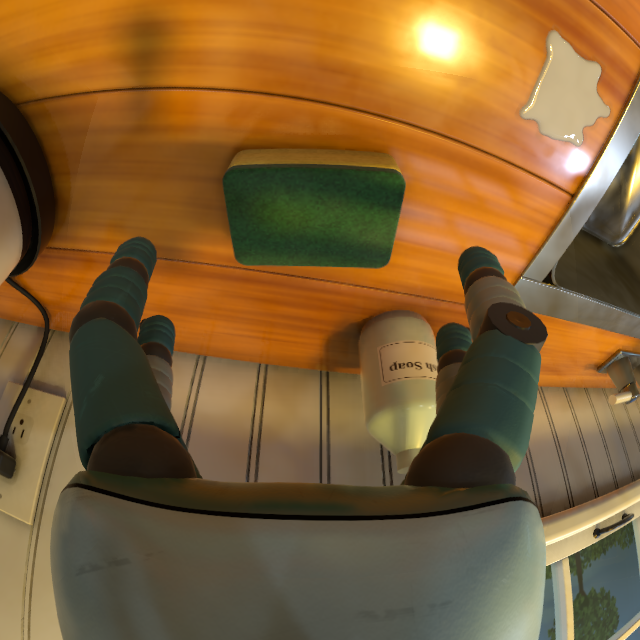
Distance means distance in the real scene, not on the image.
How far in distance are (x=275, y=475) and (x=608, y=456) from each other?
1.649 ft

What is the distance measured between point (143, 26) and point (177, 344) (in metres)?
0.281

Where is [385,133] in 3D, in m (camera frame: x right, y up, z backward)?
(0.037, 0.105, -0.162)

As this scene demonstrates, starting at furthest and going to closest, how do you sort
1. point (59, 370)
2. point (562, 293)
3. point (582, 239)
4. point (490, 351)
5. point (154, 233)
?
point (582, 239) → point (59, 370) → point (562, 293) → point (154, 233) → point (490, 351)

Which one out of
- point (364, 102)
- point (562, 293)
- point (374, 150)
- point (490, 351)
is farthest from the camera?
point (562, 293)

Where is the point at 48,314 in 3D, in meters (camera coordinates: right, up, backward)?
(-0.302, 0.006, -0.278)

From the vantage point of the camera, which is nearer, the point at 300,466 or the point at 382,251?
the point at 382,251

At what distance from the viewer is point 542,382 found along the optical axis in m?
0.392

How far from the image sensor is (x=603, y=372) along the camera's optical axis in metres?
0.365

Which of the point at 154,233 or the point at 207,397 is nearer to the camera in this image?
the point at 154,233

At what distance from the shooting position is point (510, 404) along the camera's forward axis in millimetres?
51

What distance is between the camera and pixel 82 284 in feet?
0.809

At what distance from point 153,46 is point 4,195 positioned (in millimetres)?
132

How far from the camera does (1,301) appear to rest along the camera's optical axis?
259 mm

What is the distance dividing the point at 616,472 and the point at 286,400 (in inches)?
20.52

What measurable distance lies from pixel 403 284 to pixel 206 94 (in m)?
0.193

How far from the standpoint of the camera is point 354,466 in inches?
11.39

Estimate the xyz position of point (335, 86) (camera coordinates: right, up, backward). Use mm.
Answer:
(8, 122, -141)

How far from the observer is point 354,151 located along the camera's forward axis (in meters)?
0.167

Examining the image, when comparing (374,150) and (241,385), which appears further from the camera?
(241,385)

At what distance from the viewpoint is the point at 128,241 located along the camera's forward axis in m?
0.105

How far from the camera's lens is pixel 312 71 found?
0.442 feet

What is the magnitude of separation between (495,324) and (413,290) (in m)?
0.191
